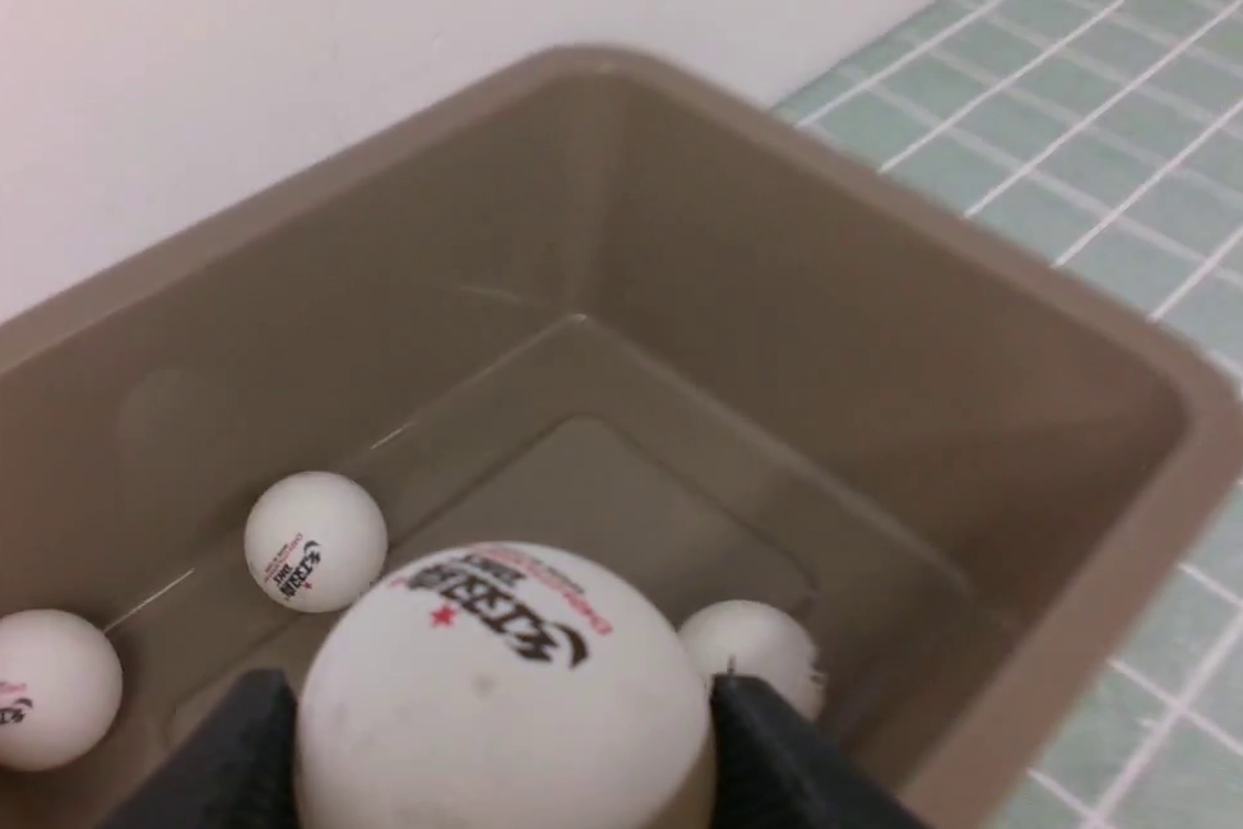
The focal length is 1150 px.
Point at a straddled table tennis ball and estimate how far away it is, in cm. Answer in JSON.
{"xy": [508, 756], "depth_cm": 9.3}
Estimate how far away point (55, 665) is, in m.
0.294
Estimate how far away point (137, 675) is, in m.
0.330
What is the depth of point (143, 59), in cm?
28.2
